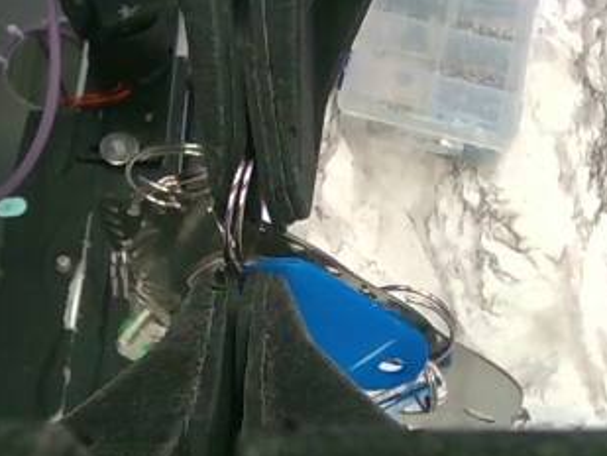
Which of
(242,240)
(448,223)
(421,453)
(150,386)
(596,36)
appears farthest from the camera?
(596,36)

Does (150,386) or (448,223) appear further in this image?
(448,223)

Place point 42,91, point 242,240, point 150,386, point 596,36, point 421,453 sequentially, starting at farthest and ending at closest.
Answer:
1. point 596,36
2. point 42,91
3. point 242,240
4. point 150,386
5. point 421,453

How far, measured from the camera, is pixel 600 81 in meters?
0.65

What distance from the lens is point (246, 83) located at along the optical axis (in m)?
0.13

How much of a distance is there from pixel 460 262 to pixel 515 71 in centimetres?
16.0

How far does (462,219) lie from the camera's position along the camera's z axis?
584mm

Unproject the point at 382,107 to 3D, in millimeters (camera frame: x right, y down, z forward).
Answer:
(60, -93, 592)

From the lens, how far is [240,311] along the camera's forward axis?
0.12 metres

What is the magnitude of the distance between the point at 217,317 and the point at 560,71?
1.987ft

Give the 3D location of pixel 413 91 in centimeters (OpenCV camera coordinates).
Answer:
(8.6, -10.7, 60.0)

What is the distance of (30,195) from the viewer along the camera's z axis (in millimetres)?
573

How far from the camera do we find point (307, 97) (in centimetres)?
14.0

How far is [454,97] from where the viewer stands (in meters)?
0.59

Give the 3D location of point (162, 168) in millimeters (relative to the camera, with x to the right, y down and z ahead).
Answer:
(-109, -46, 589)

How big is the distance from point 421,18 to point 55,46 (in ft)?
1.00

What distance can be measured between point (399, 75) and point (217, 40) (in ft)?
1.61

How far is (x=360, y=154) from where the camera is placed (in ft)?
1.99

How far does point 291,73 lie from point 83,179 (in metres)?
0.48

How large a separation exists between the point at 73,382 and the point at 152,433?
464 mm

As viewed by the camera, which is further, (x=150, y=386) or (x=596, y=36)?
(x=596, y=36)

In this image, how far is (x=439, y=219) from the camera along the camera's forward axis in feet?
1.91

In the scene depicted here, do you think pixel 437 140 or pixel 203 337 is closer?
pixel 203 337
